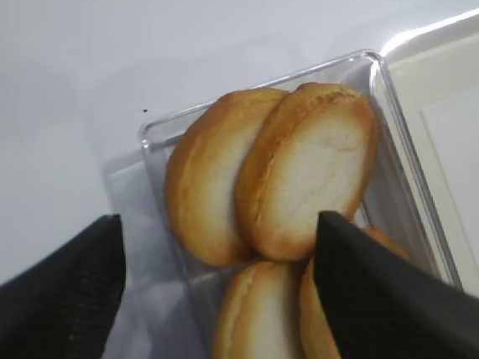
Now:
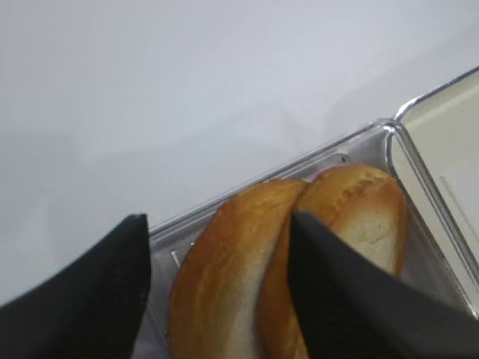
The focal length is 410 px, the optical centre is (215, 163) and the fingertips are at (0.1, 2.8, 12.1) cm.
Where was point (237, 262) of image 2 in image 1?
[223, 140]
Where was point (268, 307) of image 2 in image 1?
[243, 183]
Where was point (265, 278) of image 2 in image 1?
[245, 160]
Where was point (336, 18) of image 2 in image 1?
out of view
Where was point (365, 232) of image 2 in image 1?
[332, 137]
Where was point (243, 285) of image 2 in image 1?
[226, 160]
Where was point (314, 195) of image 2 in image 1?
[294, 98]
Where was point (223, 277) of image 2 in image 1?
[210, 148]
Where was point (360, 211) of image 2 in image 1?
[328, 116]
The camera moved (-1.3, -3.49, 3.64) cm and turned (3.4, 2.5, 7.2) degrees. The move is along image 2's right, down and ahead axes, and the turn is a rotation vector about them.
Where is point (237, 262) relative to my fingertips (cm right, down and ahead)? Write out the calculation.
Match in image 1: (223, 140)
Lens distortion: small
Corrected for the turn = (223, 140) rotated by (-3.4, -2.5, -7.2) degrees = (204, 165)
Shift in y = 165 - 262 = -97 px
Pixels from centre = 165 - 163 = 2 px
Depth = (focal length * move down - pixels from centre * move ahead) / shift = (410 * (-3.49) - 2 * 3.64) / (-97) = (-1430.9 - 7.28) / (-97) = -1438.18 / (-97) = 14.8 cm
Right of the camera = (x - centre x) * depth / focal length = (237 - 215) * 14.8 / 410 = 0.8 cm
Down from the camera = (y - centre y) * depth / focal length = (262 - 163) * 14.8 / 410 = 3.6 cm
Offset = (right, down, depth) - fingertips = (0.8, 3.6, 14.8) - (0.1, 2.8, 12.1) = (0.7, 0.8, 2.7) cm
Between the fingers? no
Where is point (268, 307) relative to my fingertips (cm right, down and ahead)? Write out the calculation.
Match in image 1: (243, 183)
Lens distortion: small
Corrected for the turn = (243, 183) rotated by (-3.4, -2.5, -7.2) degrees = (229, 205)
Shift in y = 205 - 307 = -102 px
Pixels from centre = 205 - 163 = 42 px
Depth = (focal length * move down - pixels from centre * move ahead) / shift = (410 * (-3.49) - 42 * 3.64) / (-102) = (-1430.9 - 152.88) / (-102) = -1583.78 / (-102) = 15.5 cm
Right of the camera = (x - centre x) * depth / focal length = (268 - 215) * 15.5 / 410 = 2.0 cm
Down from the camera = (y - centre y) * depth / focal length = (307 - 163) * 15.5 / 410 = 5.4 cm
Offset = (right, down, depth) - fingertips = (2.0, 5.4, 15.5) - (0.1, 2.8, 12.1) = (1.9, 2.6, 3.4) cm
Between the fingers? no
